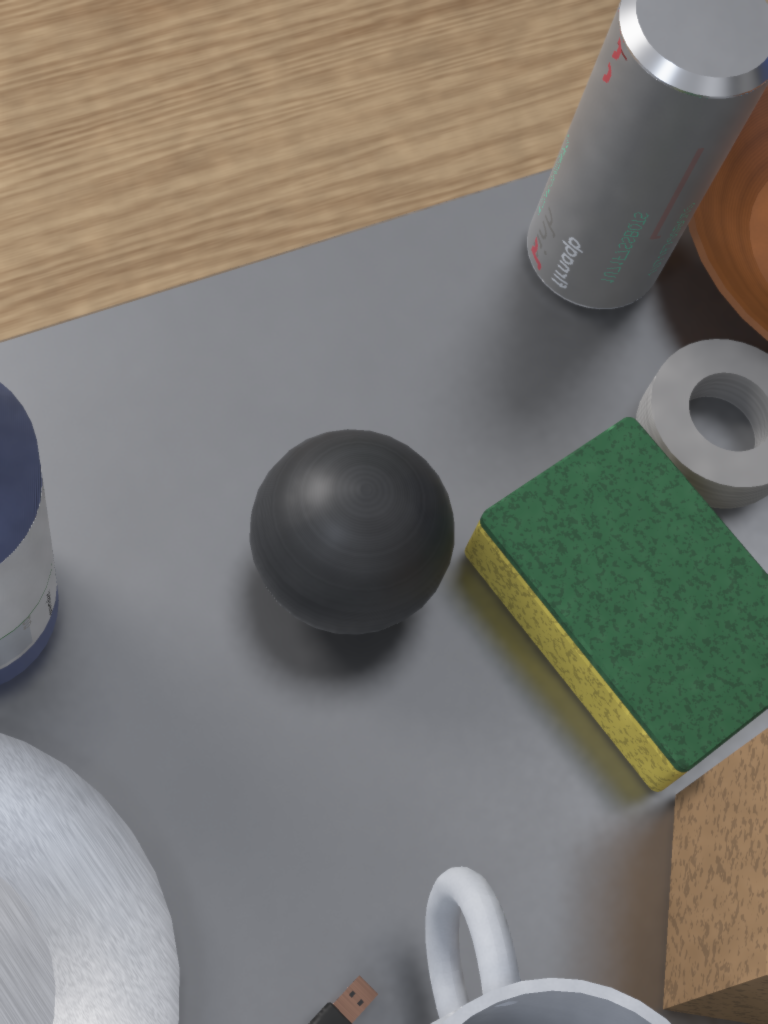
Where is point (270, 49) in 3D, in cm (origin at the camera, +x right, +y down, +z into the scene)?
(-13.0, -53.0, 176.0)

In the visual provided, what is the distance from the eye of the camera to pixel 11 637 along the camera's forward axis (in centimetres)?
46.7

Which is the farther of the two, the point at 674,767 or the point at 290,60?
the point at 290,60

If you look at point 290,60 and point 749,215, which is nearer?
point 749,215

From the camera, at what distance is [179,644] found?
1.678ft

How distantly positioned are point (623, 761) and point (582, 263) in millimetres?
180

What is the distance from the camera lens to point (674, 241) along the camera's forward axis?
1.822ft

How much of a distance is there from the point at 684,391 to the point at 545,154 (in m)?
1.257

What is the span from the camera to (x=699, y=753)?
487mm

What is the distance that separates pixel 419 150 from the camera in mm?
1734

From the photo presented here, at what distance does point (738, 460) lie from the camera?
0.549 meters

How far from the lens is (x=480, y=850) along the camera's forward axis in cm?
49.9

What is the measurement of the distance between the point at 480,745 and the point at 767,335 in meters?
0.187

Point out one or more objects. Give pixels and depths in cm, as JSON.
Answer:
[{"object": "sponge", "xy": [634, 598], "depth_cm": 50.5}, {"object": "ball", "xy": [352, 531], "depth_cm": 46.7}]

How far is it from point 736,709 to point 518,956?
105 mm

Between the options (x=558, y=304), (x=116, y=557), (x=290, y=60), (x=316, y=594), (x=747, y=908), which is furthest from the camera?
(x=290, y=60)

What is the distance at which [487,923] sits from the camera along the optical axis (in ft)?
1.289

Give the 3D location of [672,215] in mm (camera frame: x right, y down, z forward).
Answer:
(99, -102, 530)
